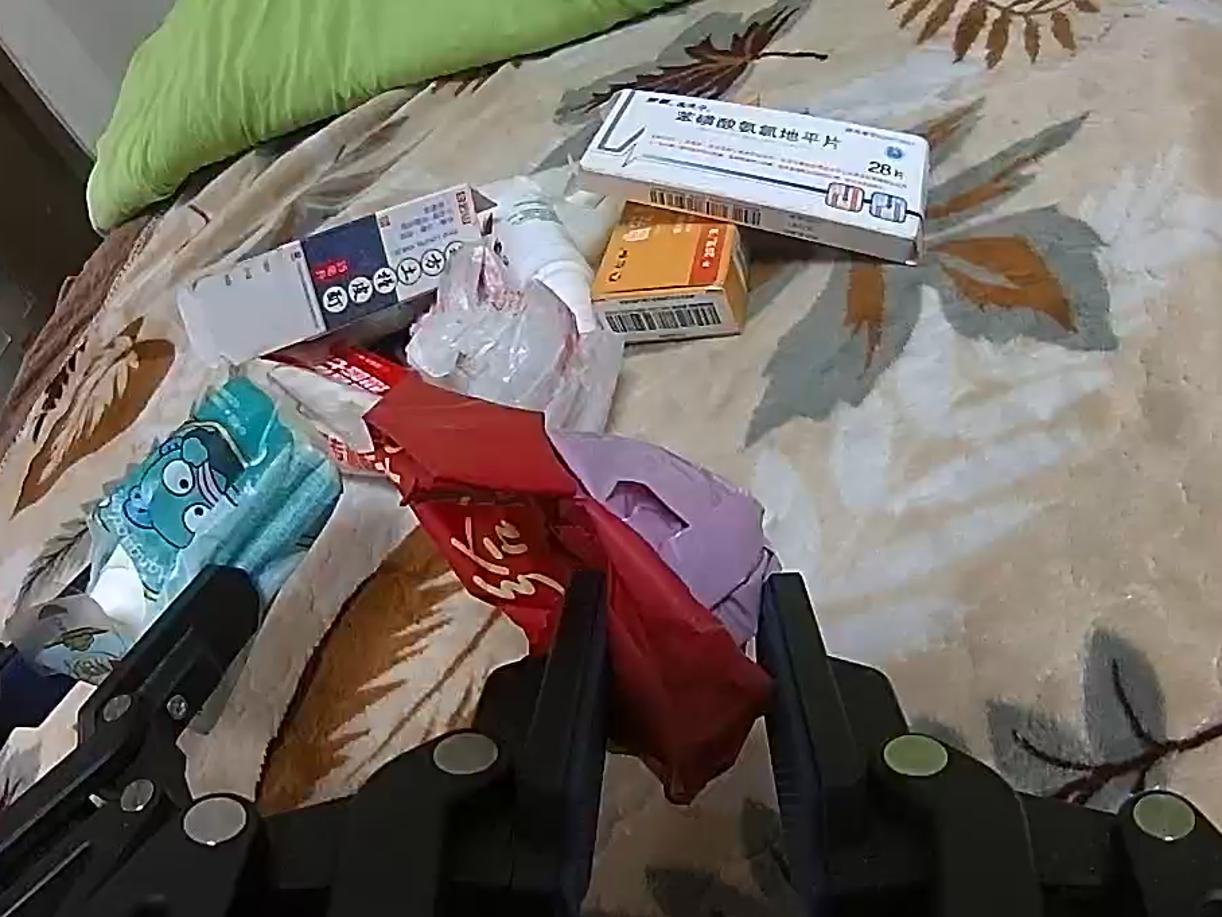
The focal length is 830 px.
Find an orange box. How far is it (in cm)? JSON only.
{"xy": [673, 280], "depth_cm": 25.8}
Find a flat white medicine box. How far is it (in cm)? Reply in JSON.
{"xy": [771, 170], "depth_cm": 26.0}
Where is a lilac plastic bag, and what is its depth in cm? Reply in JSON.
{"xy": [677, 513], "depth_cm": 12.1}
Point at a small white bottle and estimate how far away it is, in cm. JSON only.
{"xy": [545, 247], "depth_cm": 29.4}
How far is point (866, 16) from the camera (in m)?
0.372
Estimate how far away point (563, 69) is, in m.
0.475
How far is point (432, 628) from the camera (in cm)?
22.7
